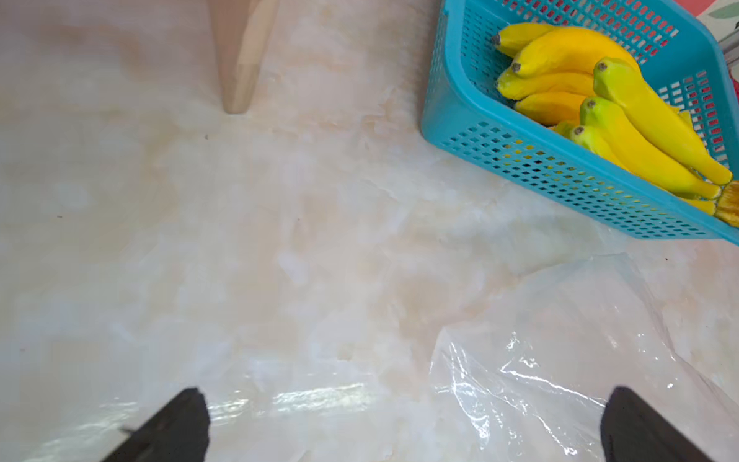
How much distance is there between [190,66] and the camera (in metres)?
0.296

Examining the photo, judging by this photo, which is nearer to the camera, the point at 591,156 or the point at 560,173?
the point at 591,156

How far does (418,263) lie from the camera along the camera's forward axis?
326 millimetres

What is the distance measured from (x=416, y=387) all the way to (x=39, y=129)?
0.275 m

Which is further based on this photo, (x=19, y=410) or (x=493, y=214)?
(x=493, y=214)

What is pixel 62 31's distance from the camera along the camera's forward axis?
270 millimetres

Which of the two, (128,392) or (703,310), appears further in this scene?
(703,310)

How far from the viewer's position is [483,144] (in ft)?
1.057

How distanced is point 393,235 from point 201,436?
231mm

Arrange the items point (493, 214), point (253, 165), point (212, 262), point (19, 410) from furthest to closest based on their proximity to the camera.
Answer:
point (493, 214)
point (253, 165)
point (212, 262)
point (19, 410)

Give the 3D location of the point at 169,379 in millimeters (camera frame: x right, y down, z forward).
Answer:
(-106, 73, 249)

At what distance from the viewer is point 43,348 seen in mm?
233

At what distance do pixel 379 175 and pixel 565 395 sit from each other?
227 mm

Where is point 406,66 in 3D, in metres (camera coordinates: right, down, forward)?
(0.035, -0.145, 0.373)

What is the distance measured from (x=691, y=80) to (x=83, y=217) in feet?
1.938

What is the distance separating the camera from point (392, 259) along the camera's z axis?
1.043 ft

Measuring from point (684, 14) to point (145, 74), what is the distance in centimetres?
54.2

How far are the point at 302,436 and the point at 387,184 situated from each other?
17.0cm

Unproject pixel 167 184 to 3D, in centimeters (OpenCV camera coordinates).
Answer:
(-12.5, -2.9, 27.2)

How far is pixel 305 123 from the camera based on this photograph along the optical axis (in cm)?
31.9

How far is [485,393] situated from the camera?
319mm

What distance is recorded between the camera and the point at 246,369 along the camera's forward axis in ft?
0.868

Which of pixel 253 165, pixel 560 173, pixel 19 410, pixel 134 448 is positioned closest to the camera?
pixel 134 448
